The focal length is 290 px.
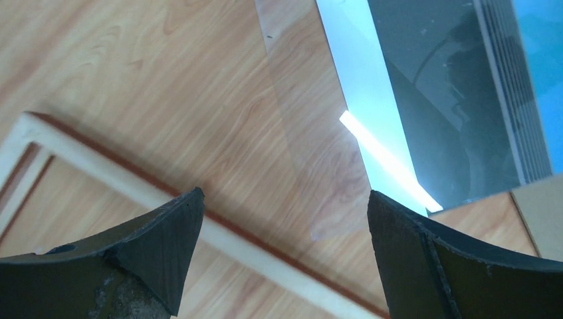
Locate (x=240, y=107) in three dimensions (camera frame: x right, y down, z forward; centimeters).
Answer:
(-2.9, -3.7, 20.7)

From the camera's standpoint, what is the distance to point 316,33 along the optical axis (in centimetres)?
20.6

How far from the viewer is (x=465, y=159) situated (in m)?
0.215

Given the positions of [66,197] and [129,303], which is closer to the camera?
[129,303]

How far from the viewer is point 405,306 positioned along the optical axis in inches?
3.96

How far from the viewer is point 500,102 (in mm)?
214

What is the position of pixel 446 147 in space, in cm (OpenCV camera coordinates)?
(12.5, -0.9, 21.4)

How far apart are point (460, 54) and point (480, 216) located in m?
0.127

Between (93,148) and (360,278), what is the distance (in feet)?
0.694

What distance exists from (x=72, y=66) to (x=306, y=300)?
0.237m

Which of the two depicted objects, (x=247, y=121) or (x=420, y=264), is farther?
(x=247, y=121)

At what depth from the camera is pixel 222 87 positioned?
0.205 metres

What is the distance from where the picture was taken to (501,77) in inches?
8.39

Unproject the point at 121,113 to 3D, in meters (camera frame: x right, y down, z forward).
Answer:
(-0.112, -0.032, 0.202)

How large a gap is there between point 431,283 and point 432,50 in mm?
184

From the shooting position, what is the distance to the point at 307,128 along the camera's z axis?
210 millimetres

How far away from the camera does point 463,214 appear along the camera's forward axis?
0.221m

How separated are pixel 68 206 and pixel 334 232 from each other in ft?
0.629

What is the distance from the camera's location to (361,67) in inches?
8.18

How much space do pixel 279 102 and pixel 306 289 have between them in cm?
13.3
